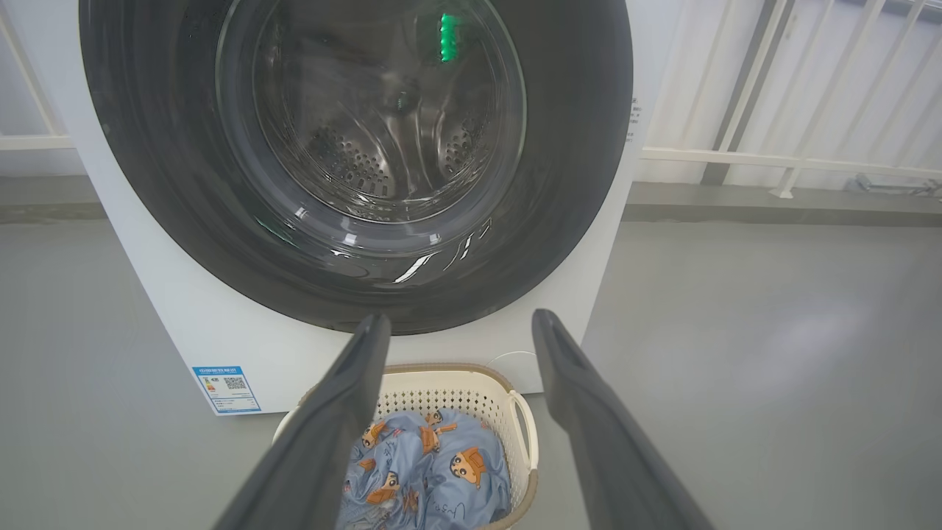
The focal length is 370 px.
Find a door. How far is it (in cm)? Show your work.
Location: (581, 146)
Endpoints: (120, 167), (617, 167)
Span in pixels = 617 - 120 = 497 px
Real span ≈ 48.9 cm
Distance from the camera = focal length * real span / span in pixels = 370 * 48.9 / 497 = 36.4 cm
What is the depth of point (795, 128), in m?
1.390
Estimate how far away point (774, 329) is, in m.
0.899
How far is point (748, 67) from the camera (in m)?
1.276
